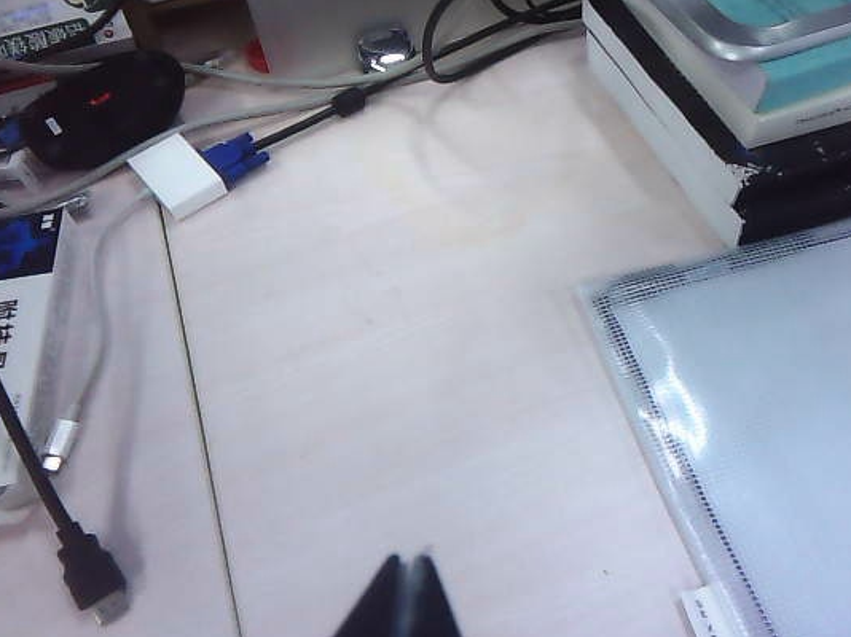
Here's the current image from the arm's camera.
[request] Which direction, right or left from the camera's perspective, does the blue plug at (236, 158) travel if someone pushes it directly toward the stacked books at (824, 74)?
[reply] right
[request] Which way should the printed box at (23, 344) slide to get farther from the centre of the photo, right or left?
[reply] left
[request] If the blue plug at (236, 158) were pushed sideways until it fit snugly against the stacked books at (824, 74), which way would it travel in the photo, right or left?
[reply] right
